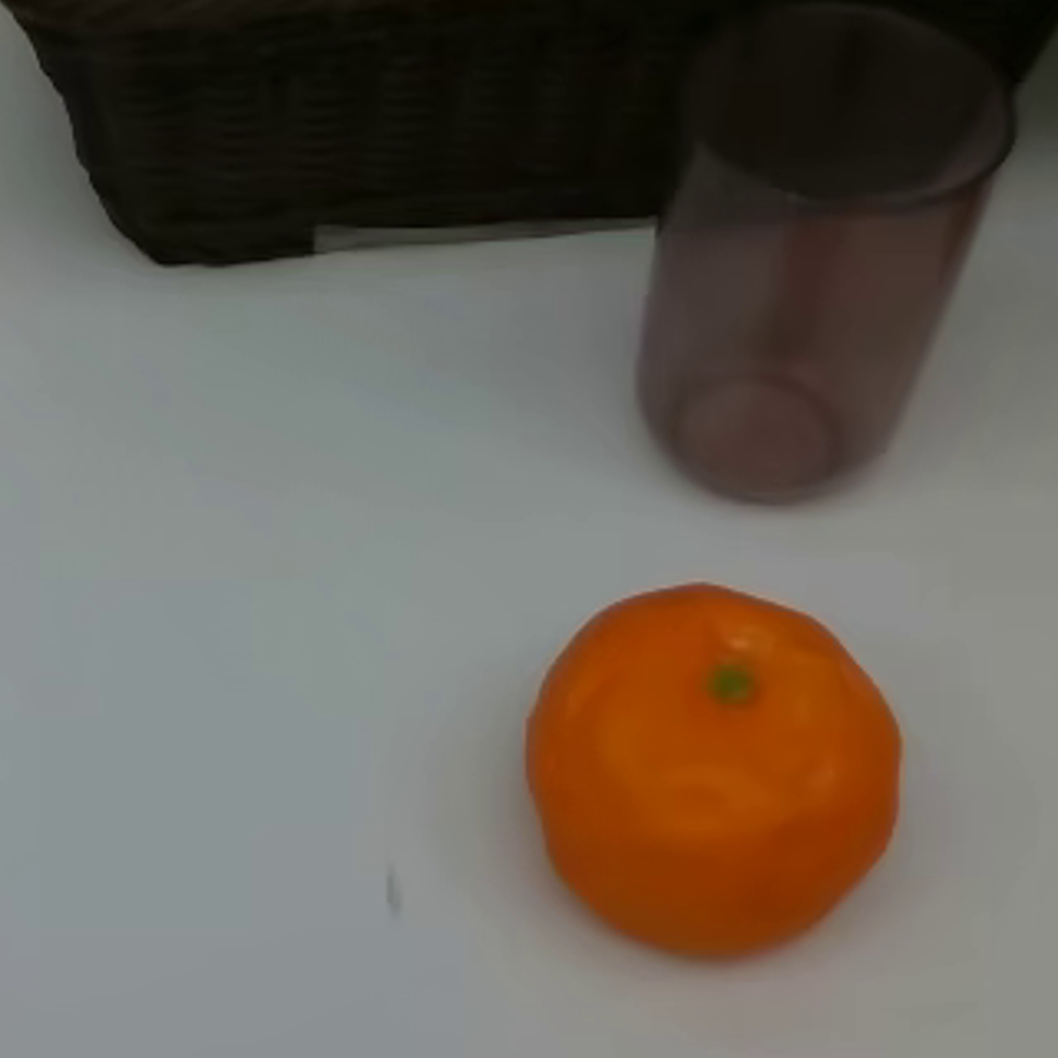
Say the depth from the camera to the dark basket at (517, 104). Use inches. Roughly 20.2 in.
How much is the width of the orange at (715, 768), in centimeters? Roughly 7.4 cm.
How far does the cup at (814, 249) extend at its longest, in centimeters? Roughly 11.5 cm.
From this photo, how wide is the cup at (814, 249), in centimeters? Roughly 6.6 cm.
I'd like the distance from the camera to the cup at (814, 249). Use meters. Roughly 0.429 m.
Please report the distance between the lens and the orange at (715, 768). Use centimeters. Roughly 39.2 cm.
